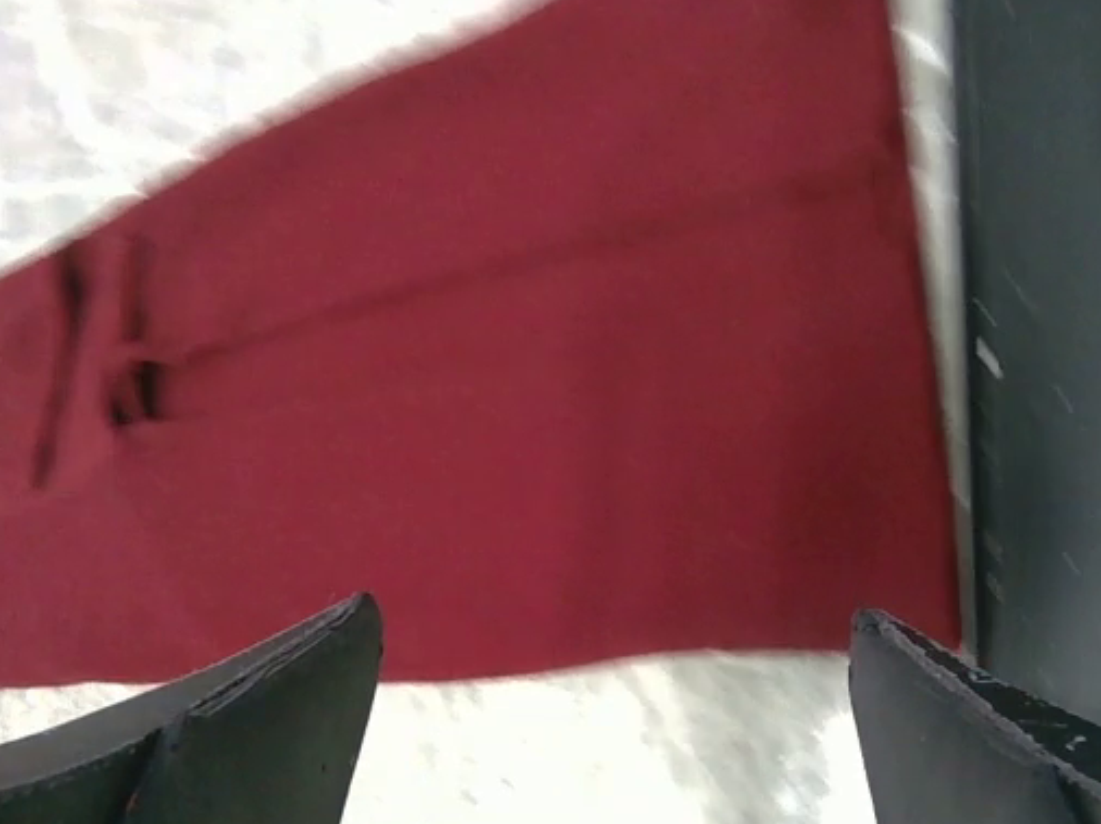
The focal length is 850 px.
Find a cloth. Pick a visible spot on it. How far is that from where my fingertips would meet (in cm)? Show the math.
Where the fingertips would meet: pixel (611, 624), depth ≈ 14.9 cm
Cloth: pixel (529, 344), depth ≈ 30.9 cm
Ahead = object depth − fingertip depth = 30.9 − 14.9 = 16.0 cm
Right of the fingertips ≈ -3.6 cm
Down from the fingertips ≈ -8.2 cm
Distance = √(ahead² + right² + down²) = √(16.0² + (-3.6)² + (-8.2)²) = 18.3 cm
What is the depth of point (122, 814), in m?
0.08
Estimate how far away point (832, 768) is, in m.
0.25
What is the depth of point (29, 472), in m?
0.45
